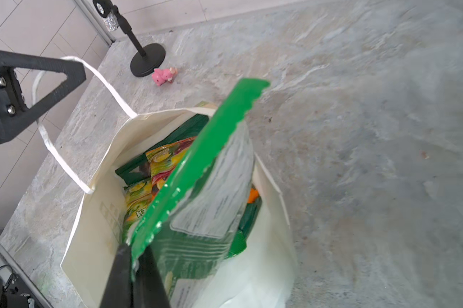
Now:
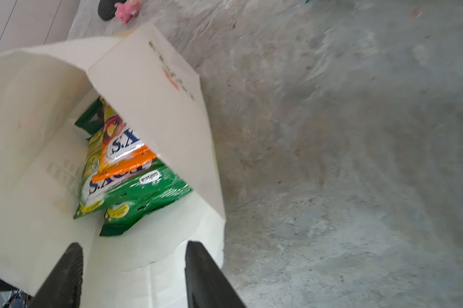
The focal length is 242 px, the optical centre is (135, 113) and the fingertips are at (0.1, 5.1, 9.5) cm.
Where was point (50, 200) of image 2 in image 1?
[103, 239]
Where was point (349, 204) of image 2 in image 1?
[379, 304]
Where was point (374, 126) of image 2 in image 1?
[396, 239]
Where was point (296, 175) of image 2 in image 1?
[331, 267]
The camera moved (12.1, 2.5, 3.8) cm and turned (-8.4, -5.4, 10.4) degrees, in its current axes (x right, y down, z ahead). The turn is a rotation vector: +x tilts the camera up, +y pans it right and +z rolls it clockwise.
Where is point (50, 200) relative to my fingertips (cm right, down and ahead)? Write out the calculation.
In image 1: (103, 239)
Lens distortion: small
Corrected for the turn = (103, 239) rotated by (8.4, 5.4, -10.4) degrees = (146, 198)
Disparity in x = 146 - 50 = 96 px
Pixels from centre = 146 - 135 = 11 px
Depth = (focal length * move right - pixels from centre * move ahead) / disparity = (242 * 12.1 - 11 * 3.8) / 96 = (2928.2 - 41.8) / 96 = 2886.4 / 96 = 30.1 cm
Right of the camera ≈ -10.6 cm
Down from the camera ≈ 10.0 cm
From the fingertips = (right, down, depth) - fingertips = (-10.6, 10.0, 30.1) - (0.1, 5.1, 9.5) = (-10.7, 4.9, 20.6) cm
Between the fingers? no
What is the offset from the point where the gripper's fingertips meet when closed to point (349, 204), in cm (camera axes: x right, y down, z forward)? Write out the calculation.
In image 1: (379, 304)
Lens distortion: small
Corrected for the turn = (379, 304) rotated by (8.4, 5.4, -10.4) degrees = (433, 221)
Disparity in x = 433 - 349 = 84 px
Pixels from centre = 433 - 135 = 298 px
Depth = (focal length * move right - pixels from centre * move ahead) / disparity = (242 * 12.1 - 298 * 3.8) / 84 = (2928.2 - 1132.4) / 84 = 1795.8 / 84 = 21.4 cm
Right of the camera ≈ 19.0 cm
Down from the camera ≈ 7.5 cm
From the fingertips = (right, down, depth) - fingertips = (19.0, 7.5, 21.4) - (0.1, 5.1, 9.5) = (18.9, 2.4, 11.9) cm
Between the fingers? no
